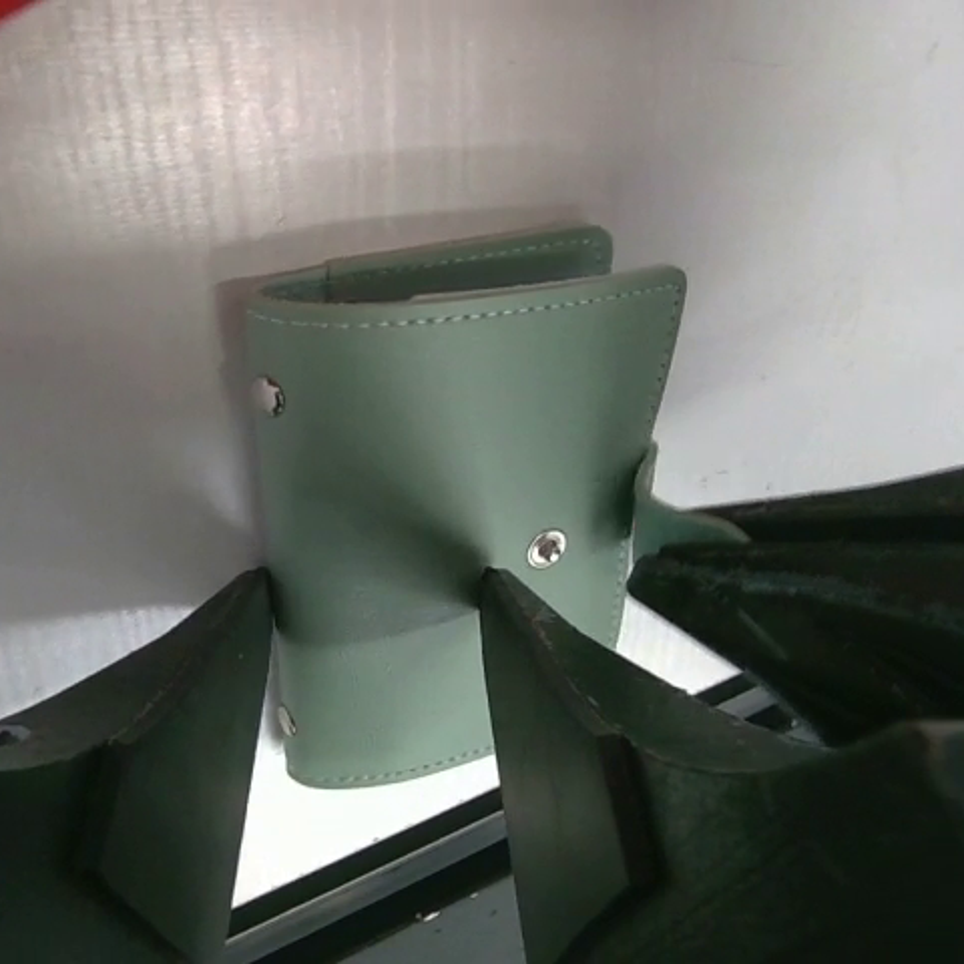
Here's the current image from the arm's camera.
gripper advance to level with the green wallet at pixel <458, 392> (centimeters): 1.8
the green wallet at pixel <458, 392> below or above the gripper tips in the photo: above
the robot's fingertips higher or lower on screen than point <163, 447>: lower
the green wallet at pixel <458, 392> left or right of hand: right
